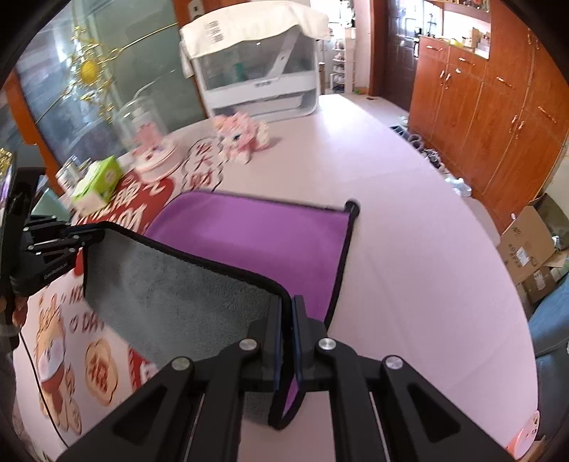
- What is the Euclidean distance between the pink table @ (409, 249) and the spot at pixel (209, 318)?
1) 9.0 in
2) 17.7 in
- 1
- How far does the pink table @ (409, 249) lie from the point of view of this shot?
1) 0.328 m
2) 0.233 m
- 2
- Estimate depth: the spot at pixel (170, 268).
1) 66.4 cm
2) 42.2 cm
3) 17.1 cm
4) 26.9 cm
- 3
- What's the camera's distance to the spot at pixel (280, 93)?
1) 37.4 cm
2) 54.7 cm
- 1
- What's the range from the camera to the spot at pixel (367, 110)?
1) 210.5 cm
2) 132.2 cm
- 1
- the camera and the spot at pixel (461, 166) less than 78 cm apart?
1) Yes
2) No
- 2
